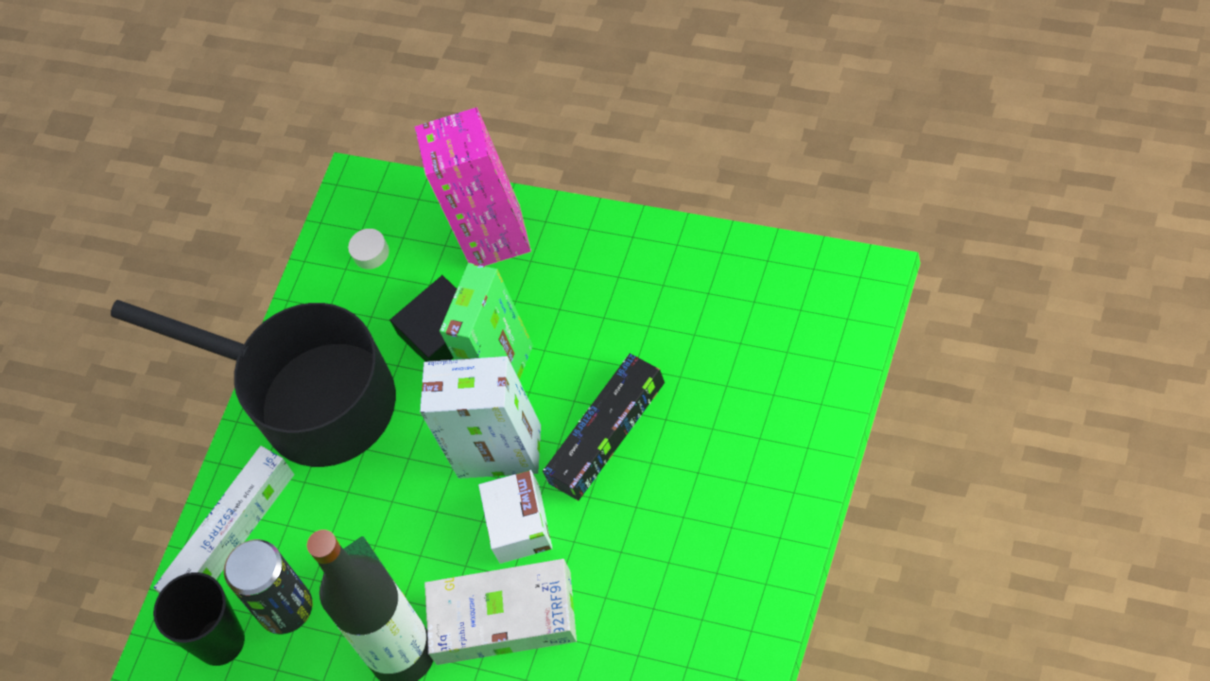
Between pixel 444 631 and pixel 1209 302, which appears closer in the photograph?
pixel 444 631

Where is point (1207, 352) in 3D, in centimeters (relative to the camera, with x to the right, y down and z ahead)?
(91.4, 1.8, 369.2)

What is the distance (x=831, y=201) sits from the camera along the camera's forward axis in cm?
395.6

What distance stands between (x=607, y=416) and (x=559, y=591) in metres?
0.217

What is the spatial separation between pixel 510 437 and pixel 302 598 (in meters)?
0.295

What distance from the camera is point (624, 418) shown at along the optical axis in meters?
2.751

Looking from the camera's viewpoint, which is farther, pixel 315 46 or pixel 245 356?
pixel 315 46

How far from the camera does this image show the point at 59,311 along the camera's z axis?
163.78 inches

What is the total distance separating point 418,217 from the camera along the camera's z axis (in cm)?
298.3

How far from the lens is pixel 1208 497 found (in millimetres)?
3578

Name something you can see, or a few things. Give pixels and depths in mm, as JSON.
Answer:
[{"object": "bottle", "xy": [371, 611], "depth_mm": 2520}]

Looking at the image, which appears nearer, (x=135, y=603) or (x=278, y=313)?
(x=278, y=313)

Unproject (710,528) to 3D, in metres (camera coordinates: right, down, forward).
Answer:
(0.117, 0.208, 2.700)

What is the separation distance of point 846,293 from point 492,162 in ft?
1.431

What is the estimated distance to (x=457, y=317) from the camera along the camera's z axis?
8.815ft

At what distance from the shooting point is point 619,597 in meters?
2.681

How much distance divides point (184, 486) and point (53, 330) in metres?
0.415

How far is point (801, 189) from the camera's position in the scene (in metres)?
3.979
